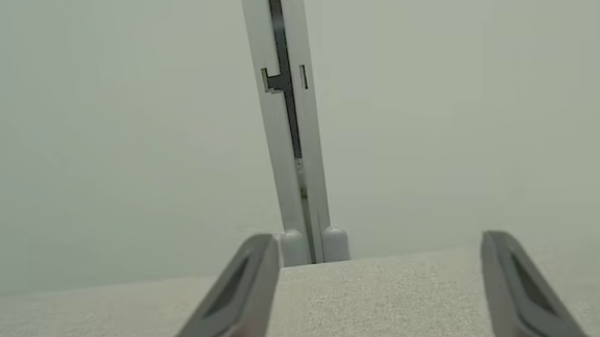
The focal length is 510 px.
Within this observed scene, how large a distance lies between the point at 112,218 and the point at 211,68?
0.301 metres

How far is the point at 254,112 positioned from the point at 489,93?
352 millimetres

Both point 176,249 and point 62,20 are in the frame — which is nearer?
point 62,20

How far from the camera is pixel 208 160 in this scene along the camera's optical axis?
2.713ft

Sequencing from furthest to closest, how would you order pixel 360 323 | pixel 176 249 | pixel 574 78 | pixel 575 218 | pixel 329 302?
pixel 176 249, pixel 575 218, pixel 574 78, pixel 329 302, pixel 360 323

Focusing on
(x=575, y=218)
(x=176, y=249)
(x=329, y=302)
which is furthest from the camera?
(x=176, y=249)

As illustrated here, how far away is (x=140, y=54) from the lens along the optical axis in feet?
2.577

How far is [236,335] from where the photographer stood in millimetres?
84

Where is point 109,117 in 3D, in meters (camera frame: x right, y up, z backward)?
(-0.283, 0.075, -0.818)

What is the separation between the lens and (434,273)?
426 millimetres

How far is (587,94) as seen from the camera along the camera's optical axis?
0.727 meters

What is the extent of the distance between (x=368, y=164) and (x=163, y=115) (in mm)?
319

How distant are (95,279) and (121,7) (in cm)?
44.7

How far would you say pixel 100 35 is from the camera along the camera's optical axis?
78.2 centimetres

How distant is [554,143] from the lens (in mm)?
755

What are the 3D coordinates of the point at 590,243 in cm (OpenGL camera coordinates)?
(26.8, -6.9, -44.4)

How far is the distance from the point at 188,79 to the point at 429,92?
1.168 ft

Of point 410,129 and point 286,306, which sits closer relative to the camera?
point 286,306

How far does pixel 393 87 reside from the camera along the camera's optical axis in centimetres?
75.9

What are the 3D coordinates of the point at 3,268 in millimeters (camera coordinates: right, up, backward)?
(-498, -172, -916)

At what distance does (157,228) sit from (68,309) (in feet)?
1.350

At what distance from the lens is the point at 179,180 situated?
2.759 ft

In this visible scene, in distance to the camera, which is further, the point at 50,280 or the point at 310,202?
the point at 50,280
